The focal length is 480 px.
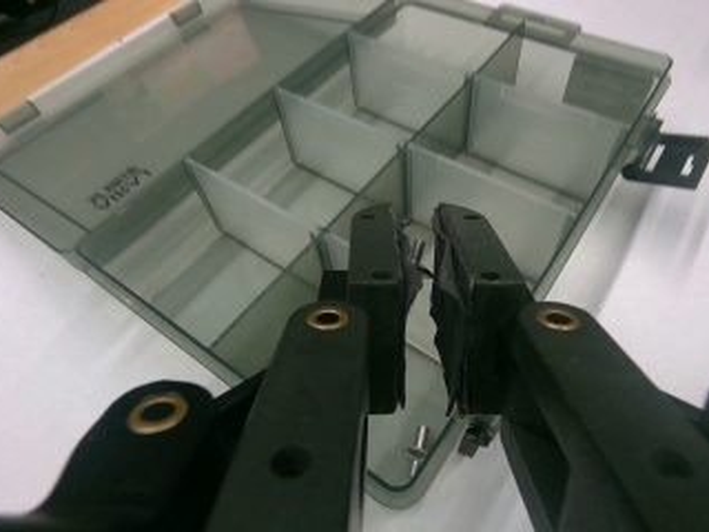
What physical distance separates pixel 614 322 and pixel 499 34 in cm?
14.0

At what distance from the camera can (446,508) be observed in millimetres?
141

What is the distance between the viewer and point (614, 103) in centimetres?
20.7

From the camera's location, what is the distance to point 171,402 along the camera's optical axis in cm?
6.4

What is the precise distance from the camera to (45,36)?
0.366 metres

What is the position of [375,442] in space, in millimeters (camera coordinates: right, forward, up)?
(7, 153, -56)

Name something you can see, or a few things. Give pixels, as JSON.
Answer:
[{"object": "small screw", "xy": [417, 253]}]

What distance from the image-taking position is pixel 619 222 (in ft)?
0.632

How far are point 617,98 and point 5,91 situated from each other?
369 millimetres

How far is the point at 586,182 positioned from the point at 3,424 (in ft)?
0.770

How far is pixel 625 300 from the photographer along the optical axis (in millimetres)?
172

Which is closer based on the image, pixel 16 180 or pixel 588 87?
pixel 588 87

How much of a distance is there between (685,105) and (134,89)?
29.5 cm

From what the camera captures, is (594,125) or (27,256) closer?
(594,125)

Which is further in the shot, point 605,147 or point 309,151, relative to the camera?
point 309,151

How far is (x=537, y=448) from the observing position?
2.91 inches

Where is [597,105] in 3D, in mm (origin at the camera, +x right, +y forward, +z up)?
(112, 214, 74)

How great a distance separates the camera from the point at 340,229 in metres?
0.160
